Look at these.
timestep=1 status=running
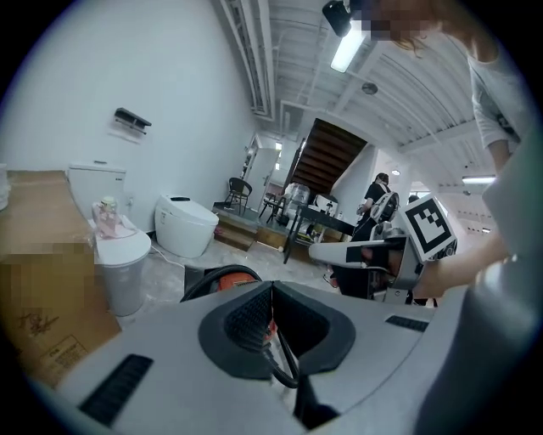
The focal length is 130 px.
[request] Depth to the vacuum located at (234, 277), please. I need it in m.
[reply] Roughly 0.5 metres from the viewpoint.
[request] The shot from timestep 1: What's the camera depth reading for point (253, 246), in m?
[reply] That's 2.1 metres.
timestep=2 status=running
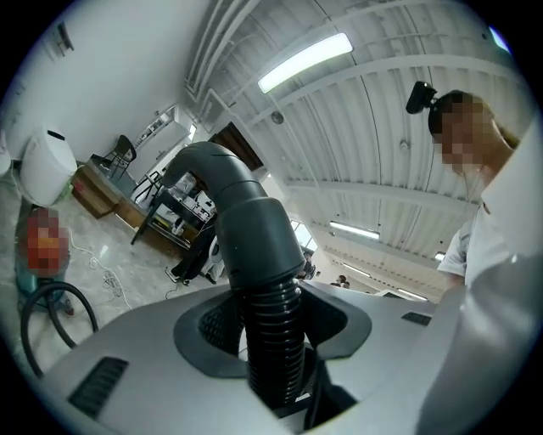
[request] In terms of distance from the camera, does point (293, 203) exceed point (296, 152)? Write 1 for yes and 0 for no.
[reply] 1
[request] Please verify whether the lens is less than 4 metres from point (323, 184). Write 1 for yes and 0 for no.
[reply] 1
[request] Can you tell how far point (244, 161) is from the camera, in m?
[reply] About 3.1 metres.
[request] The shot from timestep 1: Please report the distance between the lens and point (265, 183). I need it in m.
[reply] Roughly 3.8 metres.
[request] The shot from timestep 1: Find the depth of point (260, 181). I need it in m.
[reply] About 3.8 metres.
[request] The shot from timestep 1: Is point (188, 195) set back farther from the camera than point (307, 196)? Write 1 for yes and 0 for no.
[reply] 0
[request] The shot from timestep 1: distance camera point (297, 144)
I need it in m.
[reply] Estimated at 3.6 metres.
